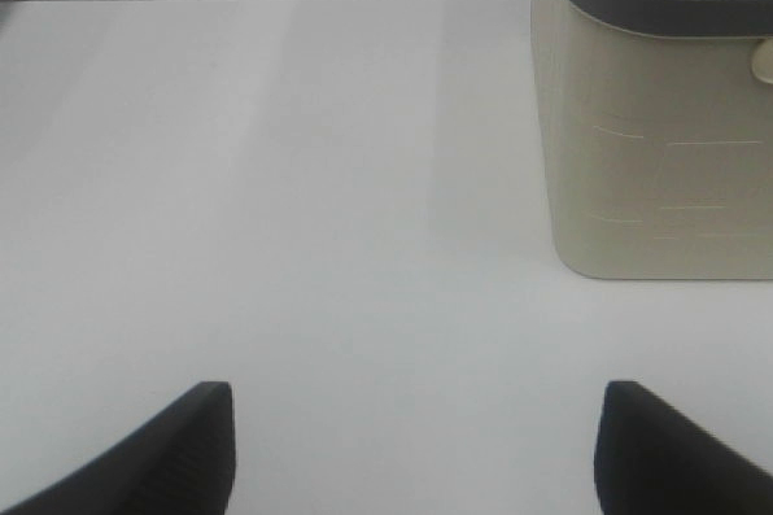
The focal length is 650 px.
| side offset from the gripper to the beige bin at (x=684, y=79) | 5.1 inches to the right |
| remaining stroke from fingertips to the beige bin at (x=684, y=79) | 8.4 inches |
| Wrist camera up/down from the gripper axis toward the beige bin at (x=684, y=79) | up |
